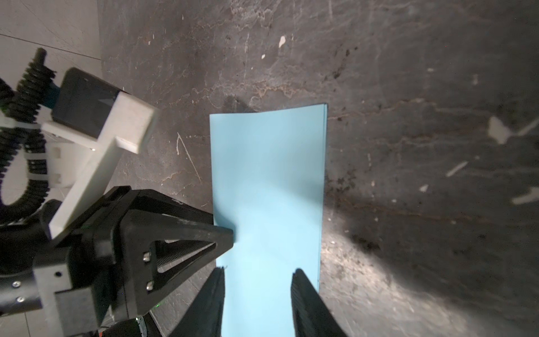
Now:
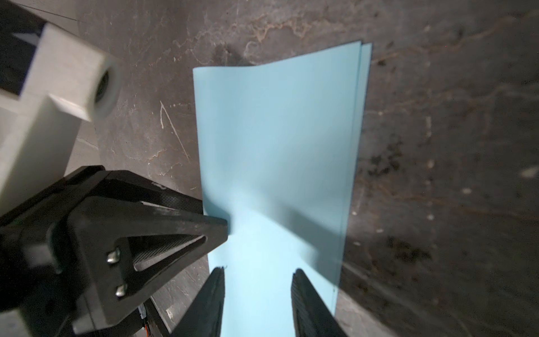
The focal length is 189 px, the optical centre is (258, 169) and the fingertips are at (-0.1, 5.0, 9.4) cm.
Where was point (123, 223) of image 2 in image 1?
[157, 229]
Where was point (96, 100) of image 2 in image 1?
[145, 138]
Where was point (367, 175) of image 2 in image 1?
[336, 191]
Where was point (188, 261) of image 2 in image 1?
[201, 264]
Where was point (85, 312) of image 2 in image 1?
[122, 302]
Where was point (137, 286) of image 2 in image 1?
[161, 283]
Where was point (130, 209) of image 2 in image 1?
[161, 218]
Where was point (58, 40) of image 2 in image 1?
[125, 101]
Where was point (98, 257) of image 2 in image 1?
[137, 256]
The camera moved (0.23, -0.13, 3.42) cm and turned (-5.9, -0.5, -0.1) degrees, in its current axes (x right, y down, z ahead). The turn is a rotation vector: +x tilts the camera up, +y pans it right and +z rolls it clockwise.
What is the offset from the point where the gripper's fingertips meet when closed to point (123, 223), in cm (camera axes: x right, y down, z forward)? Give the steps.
Same point in image 1: (157, 229)
Lens distortion: small
Corrected for the turn = (157, 229) rotated by (5.9, 0.5, 0.1) degrees = (162, 208)
Shift in x = 162 − 123 = 39 px
Pixels from centre = 162 − 258 = -96 px
Depth = (focal length × move right − pixels from centre × move ahead) ÷ shift = (189 × 0.23 − (-96) × 3.42) ÷ 39 = (43.47 − (-328.32)) ÷ 39 = 371.79 ÷ 39 = 9.5 cm
Right of the camera = (x − centre x) × depth ÷ focal length = (123 − 258) × 9.5 ÷ 189 = -6.8 cm
Down from the camera = (y − centre y) × depth ÷ focal length = (223 − 169) × 9.5 ÷ 189 = 2.7 cm
Offset = (right, down, depth) − fingertips = (-6.8, 2.7, 9.5) − (-0.1, 5.0, 9.4) = (-6.7, -2.3, 0.1) cm
If I closed now, would that point be between the fingertips? no
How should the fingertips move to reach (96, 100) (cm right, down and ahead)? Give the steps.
Same point in image 1: (145, 138)
Lens distortion: small
Corrected for the turn = (145, 138) rotated by (5.9, 0.5, 0.1) degrees = (145, 118)
Shift in x = 145 − 96 = 49 px
Pixels from centre = 145 − 258 = -113 px
Depth = (focal length × move right − pixels from centre × move ahead) ÷ shift = (189 × 0.23 − (-113) × 3.42) ÷ 49 = (43.47 − (-386.46)) ÷ 49 = 429.93 ÷ 49 = 8.8 cm
Right of the camera ≈ -7.5 cm
Down from the camera ≈ -3.0 cm
Offset = (right, down, depth) − fingertips = (-7.5, -3.0, 8.8) − (-0.1, 5.0, 9.4) = (-7.4, -8.0, -0.6) cm
If I closed now, would that point be between the fingertips? no
